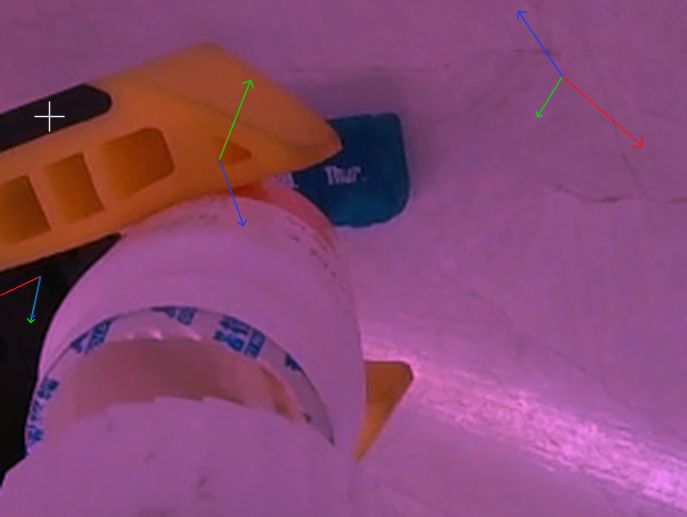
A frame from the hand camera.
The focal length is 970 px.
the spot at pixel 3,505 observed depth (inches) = 3.3
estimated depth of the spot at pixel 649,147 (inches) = 13.3
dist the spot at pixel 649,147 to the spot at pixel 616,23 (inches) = 1.6
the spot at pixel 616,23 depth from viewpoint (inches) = 13.1
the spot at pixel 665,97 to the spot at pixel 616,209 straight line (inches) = 1.6
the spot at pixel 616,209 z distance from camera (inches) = 13.7
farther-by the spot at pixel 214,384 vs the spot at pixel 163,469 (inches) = 1.2
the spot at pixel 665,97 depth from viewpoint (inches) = 13.1
